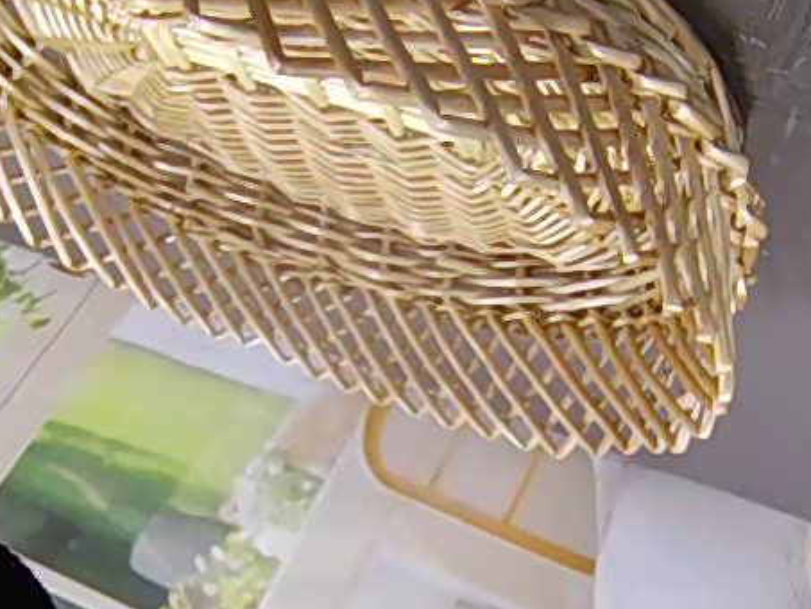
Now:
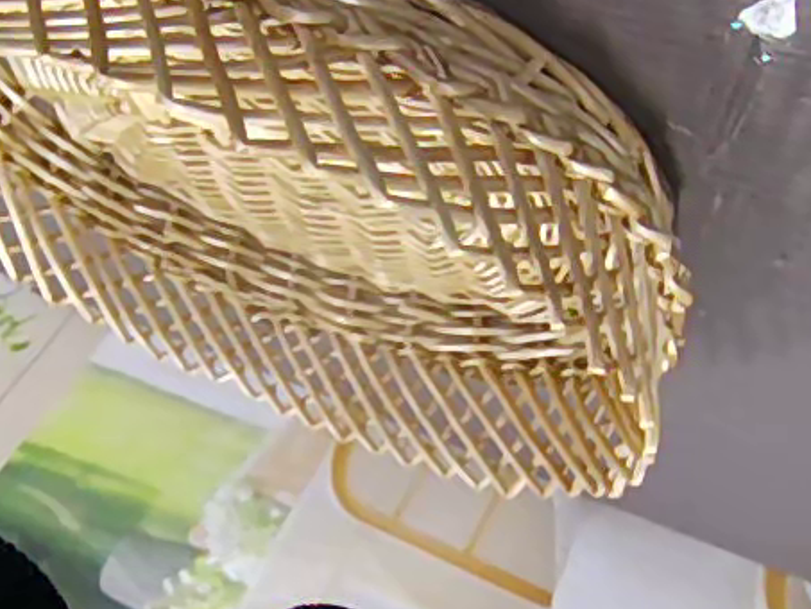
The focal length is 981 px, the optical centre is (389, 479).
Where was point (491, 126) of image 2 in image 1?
[550, 39]
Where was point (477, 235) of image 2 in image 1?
[541, 160]
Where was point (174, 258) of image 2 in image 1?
[197, 217]
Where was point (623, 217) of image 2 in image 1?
[696, 139]
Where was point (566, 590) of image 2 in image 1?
[609, 556]
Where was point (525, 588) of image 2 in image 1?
[566, 556]
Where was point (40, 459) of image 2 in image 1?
[65, 437]
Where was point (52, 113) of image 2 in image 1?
[65, 65]
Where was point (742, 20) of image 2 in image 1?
out of view
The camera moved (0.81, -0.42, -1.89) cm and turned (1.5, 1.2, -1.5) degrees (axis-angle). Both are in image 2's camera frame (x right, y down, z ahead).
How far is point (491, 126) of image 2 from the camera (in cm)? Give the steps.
In image 1: (550, 39)
Lens distortion: small
Without the rotation = (550, 39) rotated by (-1.5, -1.2, 1.5) degrees = (538, 75)
Parallax in y = 75 - 126 = -51 px
Pixels from centre = 75 - 479 = -404 px
Depth = (focal length × move down - pixels from centre × move ahead) / parallax = (981 × (-0.42) - (-404) × (-1.89)) / (-51) = (-412.02 - 763.56) / (-51) = -1175.58 / (-51) = 23.1 cm
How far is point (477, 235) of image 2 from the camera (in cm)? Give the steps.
In image 1: (541, 160)
Lens distortion: small
Without the rotation = (541, 160) rotated by (-1.5, -1.2, 1.5) degrees = (527, 193)
Parallax in x = 527 - 477 = 50 px
Pixels from centre = 527 - 389 = 138 px
Depth = (focal length × move right - pixels from centre × move ahead) / parallax = (981 × 0.81 - 138 × (-1.89)) / 50 = (794.61 - (-260.82)) / 50 = 1055.43 / 50 = 21.1 cm
